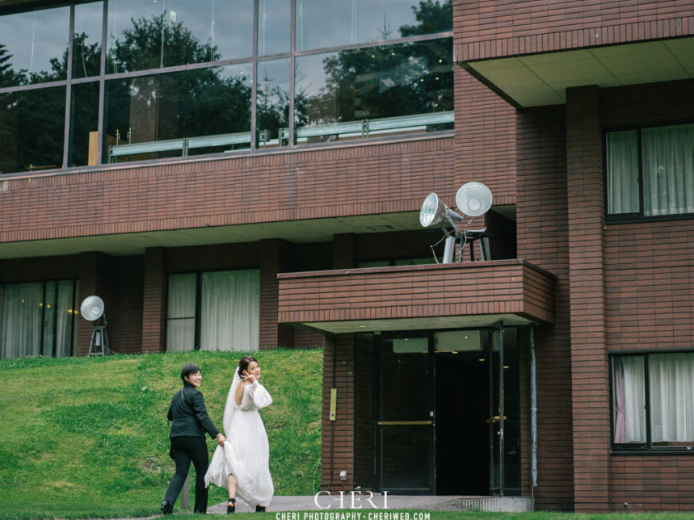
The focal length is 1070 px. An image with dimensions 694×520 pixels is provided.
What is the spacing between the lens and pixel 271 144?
23.9 m

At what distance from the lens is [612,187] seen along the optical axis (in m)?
15.3

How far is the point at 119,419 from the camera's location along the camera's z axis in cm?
1944

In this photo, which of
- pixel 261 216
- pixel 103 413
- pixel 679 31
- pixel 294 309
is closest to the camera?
pixel 679 31

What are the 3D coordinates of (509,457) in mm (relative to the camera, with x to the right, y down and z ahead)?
(2364, 2876, 15617)

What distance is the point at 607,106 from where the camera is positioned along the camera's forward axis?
50.6ft

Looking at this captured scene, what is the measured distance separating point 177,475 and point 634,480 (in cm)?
642

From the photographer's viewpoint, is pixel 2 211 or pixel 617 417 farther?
pixel 2 211

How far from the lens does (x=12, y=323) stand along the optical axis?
27.8 m

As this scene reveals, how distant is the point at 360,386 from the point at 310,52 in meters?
9.37

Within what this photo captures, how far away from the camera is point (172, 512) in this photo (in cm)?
1116

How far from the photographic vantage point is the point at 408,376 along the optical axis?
16.9 meters

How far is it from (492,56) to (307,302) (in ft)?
14.7

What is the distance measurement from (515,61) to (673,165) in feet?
8.89

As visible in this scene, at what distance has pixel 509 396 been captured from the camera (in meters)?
15.9

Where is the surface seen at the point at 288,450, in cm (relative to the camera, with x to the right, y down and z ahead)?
(-101, 332, 1864)

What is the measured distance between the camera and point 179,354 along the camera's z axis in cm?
2346

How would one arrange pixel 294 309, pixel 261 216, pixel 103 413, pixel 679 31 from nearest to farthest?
pixel 679 31 < pixel 294 309 < pixel 103 413 < pixel 261 216

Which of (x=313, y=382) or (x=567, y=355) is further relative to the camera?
(x=313, y=382)

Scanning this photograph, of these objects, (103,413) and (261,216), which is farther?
(261,216)

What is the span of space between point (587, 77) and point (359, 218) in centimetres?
841

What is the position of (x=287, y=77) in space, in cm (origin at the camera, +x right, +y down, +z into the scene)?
(-133, -406, 2394)

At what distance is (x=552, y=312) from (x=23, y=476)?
860 cm
